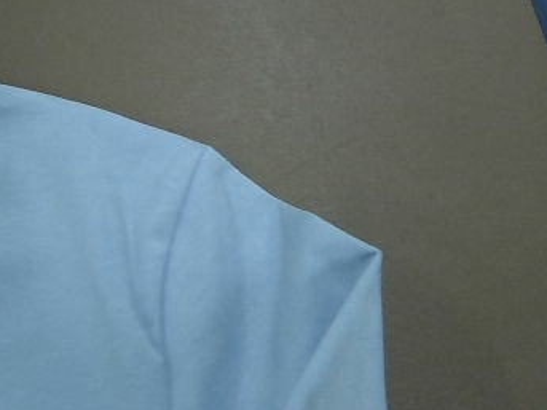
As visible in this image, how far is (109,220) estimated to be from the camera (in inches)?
11.07

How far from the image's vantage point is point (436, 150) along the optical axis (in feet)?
1.024

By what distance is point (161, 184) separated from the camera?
0.288 meters

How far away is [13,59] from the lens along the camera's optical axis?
0.994 ft

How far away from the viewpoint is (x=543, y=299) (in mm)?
294

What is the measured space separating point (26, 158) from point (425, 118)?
6.53 inches

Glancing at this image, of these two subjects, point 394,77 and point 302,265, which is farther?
point 394,77

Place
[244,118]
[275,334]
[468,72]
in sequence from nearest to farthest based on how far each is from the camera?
1. [275,334]
2. [244,118]
3. [468,72]

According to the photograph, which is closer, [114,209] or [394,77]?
[114,209]

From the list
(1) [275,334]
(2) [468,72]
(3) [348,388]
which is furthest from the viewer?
(2) [468,72]

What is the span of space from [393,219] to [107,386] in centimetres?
12.6

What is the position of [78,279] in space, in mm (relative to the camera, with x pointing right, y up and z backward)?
(-72, -28, -271)

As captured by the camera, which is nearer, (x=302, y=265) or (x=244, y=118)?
(x=302, y=265)

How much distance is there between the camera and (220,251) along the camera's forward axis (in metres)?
0.282

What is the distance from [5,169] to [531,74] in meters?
0.228

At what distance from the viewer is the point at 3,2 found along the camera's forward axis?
0.313m

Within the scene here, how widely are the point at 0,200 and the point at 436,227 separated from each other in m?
0.171

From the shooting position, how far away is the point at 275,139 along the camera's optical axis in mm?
305

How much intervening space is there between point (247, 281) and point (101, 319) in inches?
2.20

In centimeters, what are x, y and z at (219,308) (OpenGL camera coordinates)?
(-2.0, -3.8, -27.5)

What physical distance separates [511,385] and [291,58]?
0.506 feet

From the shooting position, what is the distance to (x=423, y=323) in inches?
11.18

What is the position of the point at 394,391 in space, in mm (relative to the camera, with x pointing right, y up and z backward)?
(42, -65, -273)
